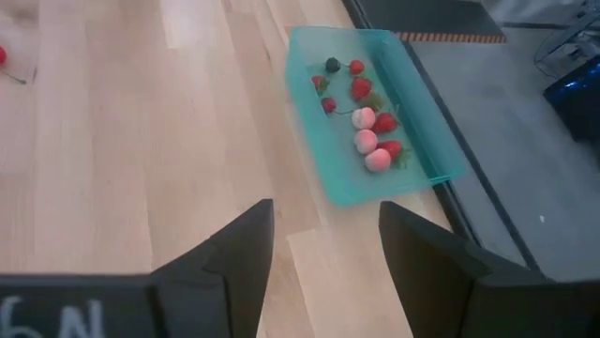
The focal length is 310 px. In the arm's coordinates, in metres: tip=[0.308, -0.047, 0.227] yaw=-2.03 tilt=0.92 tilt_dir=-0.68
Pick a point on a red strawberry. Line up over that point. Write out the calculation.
Red strawberry: at (386, 123)
Spot straight below the gripper: (244, 302)
Error right in the picture ≈ 0.183 m
Error up in the picture ≈ 0.246 m
Picture right, in the arm's axes = (cos(yaw), sin(yaw)) = (cos(-2.03), sin(-2.03)) = (-0.443, -0.896)
Picture up, in the arm's axes = (-sin(yaw), cos(yaw)) = (0.896, -0.443)
Move = error right × picture right + error up × picture up = 0.183 × (-0.443, -0.896) + 0.246 × (0.896, -0.443) = (0.139, -0.273) m
Target = tip + move = (0.308, -0.047) + (0.139, -0.273) = (0.447, -0.320) m
Distance to move = √(0.139² + (-0.273)²) = 0.306 m
Lined up already (within 0.02 m)? 0.306 ≥ 0.02, so no
